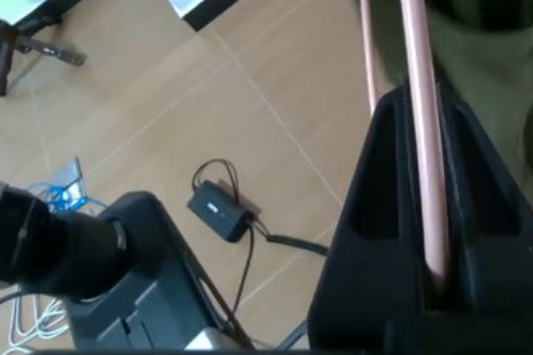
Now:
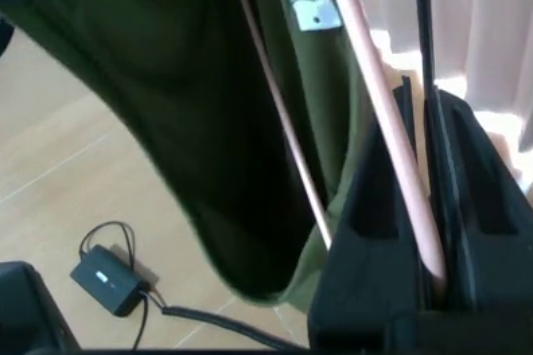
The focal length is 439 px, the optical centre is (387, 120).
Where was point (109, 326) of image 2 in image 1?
[223, 250]
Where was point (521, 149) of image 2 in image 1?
out of view
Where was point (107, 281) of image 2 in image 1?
[217, 212]
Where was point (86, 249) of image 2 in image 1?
[198, 183]
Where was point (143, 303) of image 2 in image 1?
[249, 231]
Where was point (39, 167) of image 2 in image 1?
[151, 112]
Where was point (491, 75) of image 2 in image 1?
out of view
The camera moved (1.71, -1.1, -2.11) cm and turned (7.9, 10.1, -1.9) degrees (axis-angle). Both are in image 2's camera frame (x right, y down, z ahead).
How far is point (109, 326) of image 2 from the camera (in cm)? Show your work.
Same point in image 1: (223, 250)
Lens distortion: small
With the camera's turn undone = (223, 250) rotated by (-7.9, -10.1, 1.9) degrees = (109, 327)
Disparity in y = 327 − 326 = 1 px, too small to triangulate
Estimated depth ≈ 110.3 cm
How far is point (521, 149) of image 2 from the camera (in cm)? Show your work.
Same point in image 1: out of view, so can't triangulate
Estimated depth ≈ 117.4 cm
